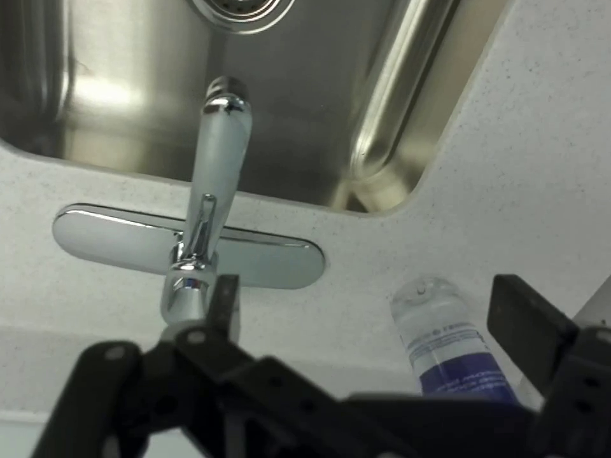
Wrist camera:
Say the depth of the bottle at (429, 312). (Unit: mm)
About 483 millimeters.
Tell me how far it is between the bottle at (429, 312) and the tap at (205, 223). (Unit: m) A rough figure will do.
About 0.29 meters, straight-line.
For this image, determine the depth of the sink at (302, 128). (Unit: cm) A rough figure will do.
Roughly 54 centimeters from the viewpoint.
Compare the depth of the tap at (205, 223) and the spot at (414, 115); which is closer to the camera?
The tap at (205, 223), it seems.
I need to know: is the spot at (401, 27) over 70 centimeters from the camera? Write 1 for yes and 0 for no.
0
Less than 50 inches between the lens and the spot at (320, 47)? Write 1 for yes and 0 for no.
1
